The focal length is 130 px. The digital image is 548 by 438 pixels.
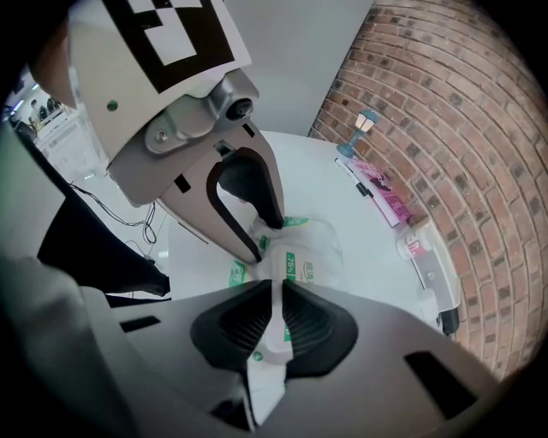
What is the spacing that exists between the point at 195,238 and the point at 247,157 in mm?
119

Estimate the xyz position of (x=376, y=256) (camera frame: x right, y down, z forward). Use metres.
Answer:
(0.194, 0.074, 0.210)

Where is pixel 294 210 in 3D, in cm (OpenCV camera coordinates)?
(3.2, -1.2, 21.6)

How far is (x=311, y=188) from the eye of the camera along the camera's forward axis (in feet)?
0.852

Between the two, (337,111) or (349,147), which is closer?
(349,147)

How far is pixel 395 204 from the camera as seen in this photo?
29.0cm

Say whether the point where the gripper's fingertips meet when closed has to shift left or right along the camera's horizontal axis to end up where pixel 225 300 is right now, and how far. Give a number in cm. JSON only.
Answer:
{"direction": "left", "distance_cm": 1.7}

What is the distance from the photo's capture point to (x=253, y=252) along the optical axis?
0.125m

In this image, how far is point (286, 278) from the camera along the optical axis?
0.368ft

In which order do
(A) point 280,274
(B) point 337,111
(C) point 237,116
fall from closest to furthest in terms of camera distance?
1. (C) point 237,116
2. (A) point 280,274
3. (B) point 337,111

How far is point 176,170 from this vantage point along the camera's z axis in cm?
6.9

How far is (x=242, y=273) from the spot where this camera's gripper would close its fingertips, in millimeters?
30

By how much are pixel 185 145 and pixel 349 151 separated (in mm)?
528

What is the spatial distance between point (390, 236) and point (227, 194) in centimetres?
37.1

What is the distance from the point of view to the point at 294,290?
71 mm

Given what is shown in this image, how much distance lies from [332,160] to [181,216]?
417mm

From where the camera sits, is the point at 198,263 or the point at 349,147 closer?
the point at 198,263

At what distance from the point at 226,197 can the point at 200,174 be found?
0.371 feet

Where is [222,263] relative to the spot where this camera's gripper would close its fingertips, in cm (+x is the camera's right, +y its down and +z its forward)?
(-5.8, 0.1, 3.7)

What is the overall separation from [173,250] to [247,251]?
10.2 cm

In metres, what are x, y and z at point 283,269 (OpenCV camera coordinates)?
(0.007, 0.048, 0.117)

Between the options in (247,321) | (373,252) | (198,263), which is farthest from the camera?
(373,252)

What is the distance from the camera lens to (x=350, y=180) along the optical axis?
331mm

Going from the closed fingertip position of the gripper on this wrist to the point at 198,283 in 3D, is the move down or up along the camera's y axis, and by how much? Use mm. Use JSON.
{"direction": "down", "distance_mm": 21}

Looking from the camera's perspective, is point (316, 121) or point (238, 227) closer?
point (238, 227)

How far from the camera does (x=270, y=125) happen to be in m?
0.503

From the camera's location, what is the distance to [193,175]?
0.268 ft
